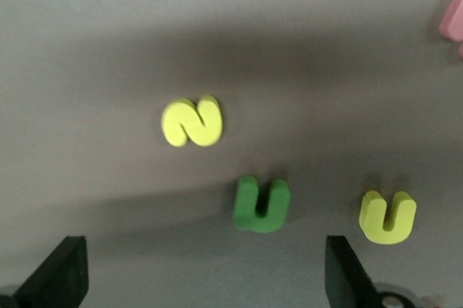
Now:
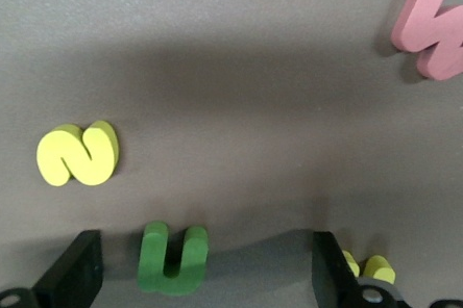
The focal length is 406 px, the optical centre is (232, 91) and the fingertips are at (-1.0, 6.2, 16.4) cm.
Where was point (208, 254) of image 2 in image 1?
[290, 200]
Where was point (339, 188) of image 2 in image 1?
[392, 148]
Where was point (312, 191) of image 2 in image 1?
[371, 150]
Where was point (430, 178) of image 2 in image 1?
out of view
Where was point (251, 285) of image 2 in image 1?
[321, 226]
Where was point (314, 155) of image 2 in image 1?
[374, 122]
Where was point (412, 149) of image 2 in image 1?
[452, 117]
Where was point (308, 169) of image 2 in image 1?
[369, 132]
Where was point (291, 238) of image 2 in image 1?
[354, 187]
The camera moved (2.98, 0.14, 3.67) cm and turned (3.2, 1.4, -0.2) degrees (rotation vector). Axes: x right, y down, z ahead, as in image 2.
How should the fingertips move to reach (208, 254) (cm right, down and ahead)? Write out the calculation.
Same point in image 1: (290, 200)
Lens distortion: small
Without the rotation = (290, 200) rotated by (-3.2, -1.4, 0.2) degrees = (280, 225)
Disparity in x = 280 - 208 = 72 px
Pixels from centre = 280 - 232 = 48 px
Depth = (focal length · move right - pixels from centre · move ahead) / disparity = (406 · 2.98 - 48 · 3.67) / 72 = (1209.88 - 176.16) / 72 = 1033.72 / 72 = 14.4 cm
Right of the camera = (x - centre x) · depth / focal length = (208 - 232) · 14.4 / 406 = -0.9 cm
Down from the camera = (y - centre y) · depth / focal length = (254 - 91) · 14.4 / 406 = 5.8 cm
From the fingertips = (right, down, depth) - fingertips = (-0.9, 5.8, 14.4) - (-1.0, 6.2, 16.4) = (0.1, -0.4, -2.0) cm
Between the fingers? yes
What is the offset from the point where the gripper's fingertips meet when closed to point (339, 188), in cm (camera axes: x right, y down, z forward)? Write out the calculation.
Same point in image 1: (392, 148)
Lens distortion: small
Without the rotation = (392, 148) rotated by (-3.2, -1.4, 0.2) degrees = (382, 171)
Disparity in x = 382 - 339 = 43 px
Pixels from centre = 382 - 232 = 150 px
Depth = (focal length · move right - pixels from centre · move ahead) / disparity = (406 · 2.98 - 150 · 3.67) / 43 = (1209.88 - 550.5) / 43 = 659.38 / 43 = 15.3 cm
Right of the camera = (x - centre x) · depth / focal length = (339 - 232) · 15.3 / 406 = 4.0 cm
Down from the camera = (y - centre y) · depth / focal length = (188 - 91) · 15.3 / 406 = 3.7 cm
From the fingertips = (right, down, depth) - fingertips = (4.0, 3.7, 15.3) - (-1.0, 6.2, 16.4) = (5.0, -2.5, -1.1) cm
Between the fingers? no
